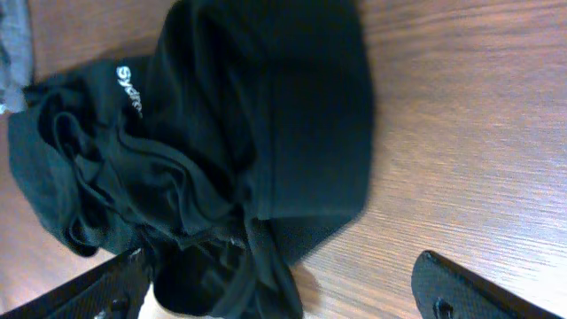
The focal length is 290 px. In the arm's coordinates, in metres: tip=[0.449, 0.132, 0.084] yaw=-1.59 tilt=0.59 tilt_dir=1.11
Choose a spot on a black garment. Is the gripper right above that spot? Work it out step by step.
Black garment: at (190, 153)
Spot straight below the gripper: (357, 195)
Offset right in the image ≈ -0.104 m
Offset up in the image ≈ 0.020 m
Image right, in the arm's axes = (cos(yaw), sin(yaw)) = (cos(-1.59), sin(-1.59)) = (-0.019, -1.000)
Image up, in the arm's axes = (-sin(yaw), cos(yaw)) = (1.000, -0.019)
Move = offset right × image right + offset up × image up = -0.104 × (-0.019, -1.000) + 0.020 × (1.000, -0.019) = (0.022, 0.104) m
Target = tip + move = (0.449, 0.132) + (0.022, 0.104) = (0.471, 0.236) m
Length of the move = √(0.022² + 0.104²) = 0.106 m
Lined up (within 0.02 m)? 0.106 ≥ 0.02, so no
